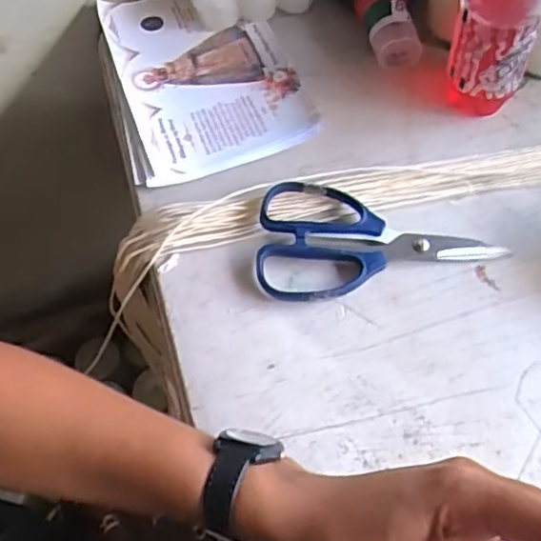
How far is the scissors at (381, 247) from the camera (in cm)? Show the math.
Opposite edges: (256, 252), (508, 252)
True size across the view ≈ 17.1 cm
Size in pixels = 508 - 256 = 252 px
Focal length ≈ 640 px
Distance from the camera = focal length * true size / size in pixels = 640 * 17.1 / 252 = 43.4 cm
